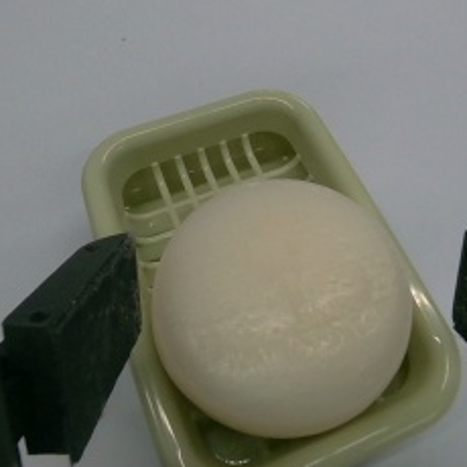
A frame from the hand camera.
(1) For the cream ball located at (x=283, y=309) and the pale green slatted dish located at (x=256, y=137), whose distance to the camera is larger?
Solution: Looks like the pale green slatted dish.
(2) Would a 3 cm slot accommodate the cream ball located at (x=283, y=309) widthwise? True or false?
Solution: false
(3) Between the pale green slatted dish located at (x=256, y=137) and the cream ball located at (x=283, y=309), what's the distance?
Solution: Approximately 8.5 cm.
